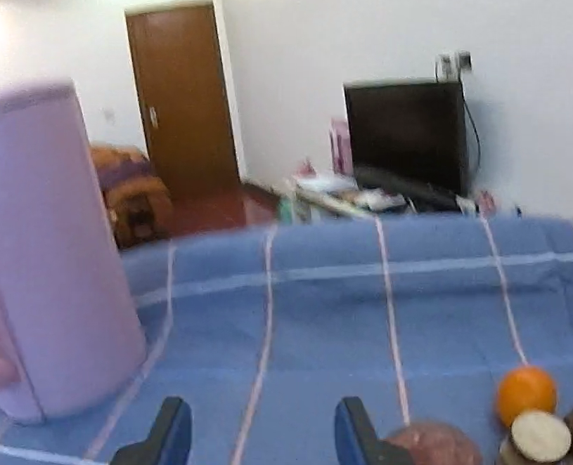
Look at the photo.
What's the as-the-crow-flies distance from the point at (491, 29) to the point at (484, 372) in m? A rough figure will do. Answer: roughly 1.5 m
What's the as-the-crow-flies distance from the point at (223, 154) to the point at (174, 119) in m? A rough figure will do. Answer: roughly 0.6 m
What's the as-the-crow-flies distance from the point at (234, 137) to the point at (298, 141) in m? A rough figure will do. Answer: roughly 1.4 m
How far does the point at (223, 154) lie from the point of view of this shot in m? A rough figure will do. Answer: roughly 4.3 m
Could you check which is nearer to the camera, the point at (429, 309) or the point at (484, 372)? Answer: the point at (484, 372)
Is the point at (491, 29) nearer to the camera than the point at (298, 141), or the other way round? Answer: the point at (491, 29)
